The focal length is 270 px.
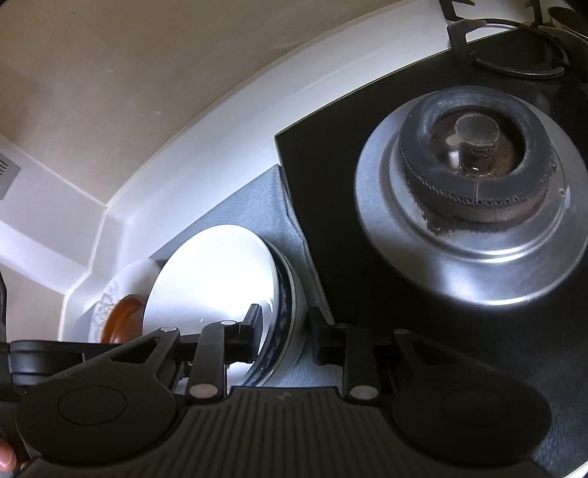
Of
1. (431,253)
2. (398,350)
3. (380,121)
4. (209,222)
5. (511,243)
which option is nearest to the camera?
(398,350)

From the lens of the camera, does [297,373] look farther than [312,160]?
No

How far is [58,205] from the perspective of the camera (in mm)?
355

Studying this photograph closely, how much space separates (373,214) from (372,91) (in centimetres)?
16.9

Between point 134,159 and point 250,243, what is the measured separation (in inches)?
14.27

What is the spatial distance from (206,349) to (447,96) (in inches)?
8.74

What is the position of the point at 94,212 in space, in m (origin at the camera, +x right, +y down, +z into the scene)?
(-0.382, -0.066, 0.428)

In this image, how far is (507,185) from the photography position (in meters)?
0.119

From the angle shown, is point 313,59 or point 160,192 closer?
point 313,59

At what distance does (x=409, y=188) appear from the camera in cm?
17.7

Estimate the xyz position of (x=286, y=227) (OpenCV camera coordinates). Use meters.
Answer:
(-0.004, -0.017, 0.233)

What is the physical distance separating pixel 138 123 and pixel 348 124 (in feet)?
1.034

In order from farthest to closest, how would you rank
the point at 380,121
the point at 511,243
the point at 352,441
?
the point at 380,121 > the point at 511,243 > the point at 352,441

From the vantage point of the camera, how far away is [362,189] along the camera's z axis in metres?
0.209

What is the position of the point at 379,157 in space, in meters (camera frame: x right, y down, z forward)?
(0.074, -0.074, 0.211)

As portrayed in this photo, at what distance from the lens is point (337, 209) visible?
217mm

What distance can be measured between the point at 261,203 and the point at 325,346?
194mm

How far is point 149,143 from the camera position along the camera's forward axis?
380mm

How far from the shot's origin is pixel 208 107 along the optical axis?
355mm

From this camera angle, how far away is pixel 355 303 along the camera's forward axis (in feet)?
0.573

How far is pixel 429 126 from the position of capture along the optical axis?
0.161m

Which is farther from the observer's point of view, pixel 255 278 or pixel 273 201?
pixel 273 201

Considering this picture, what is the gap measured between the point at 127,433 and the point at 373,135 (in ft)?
0.846
